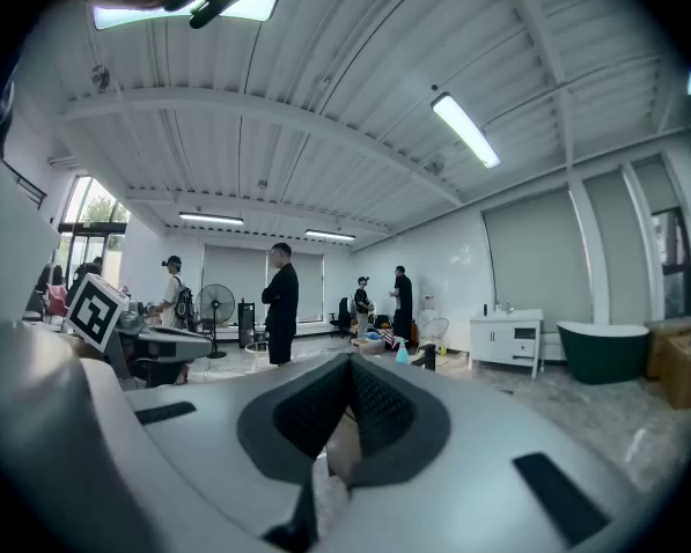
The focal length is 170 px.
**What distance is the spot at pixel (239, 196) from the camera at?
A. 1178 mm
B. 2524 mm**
B

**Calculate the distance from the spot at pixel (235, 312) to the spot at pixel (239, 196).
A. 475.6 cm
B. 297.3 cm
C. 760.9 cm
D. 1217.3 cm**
B

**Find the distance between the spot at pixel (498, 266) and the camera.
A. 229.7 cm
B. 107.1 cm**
A

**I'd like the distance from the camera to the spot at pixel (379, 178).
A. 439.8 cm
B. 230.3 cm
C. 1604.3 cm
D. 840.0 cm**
B

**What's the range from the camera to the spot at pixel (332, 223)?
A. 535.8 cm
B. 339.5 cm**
B

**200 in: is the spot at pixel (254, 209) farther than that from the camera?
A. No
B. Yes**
A

